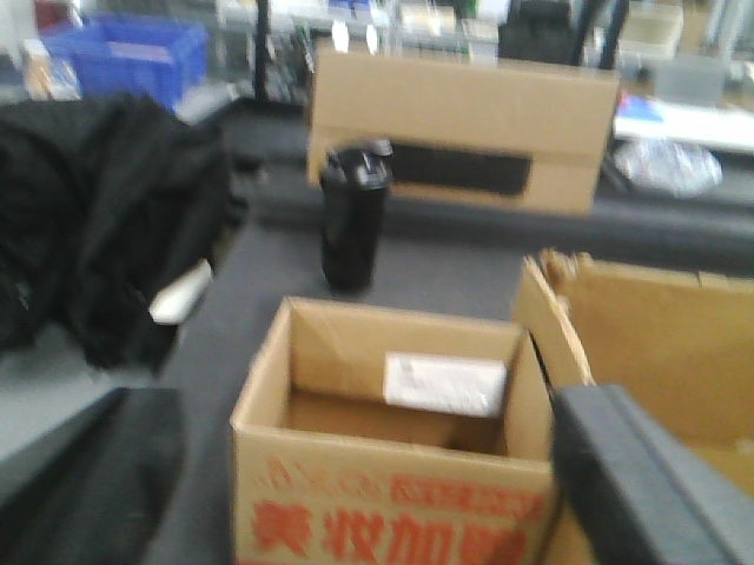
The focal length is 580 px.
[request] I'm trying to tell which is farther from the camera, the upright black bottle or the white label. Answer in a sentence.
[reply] The upright black bottle is farther.
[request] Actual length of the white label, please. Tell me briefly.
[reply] Maybe 10.2 centimeters.
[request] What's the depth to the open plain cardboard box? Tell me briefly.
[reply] Roughly 51.5 centimeters.
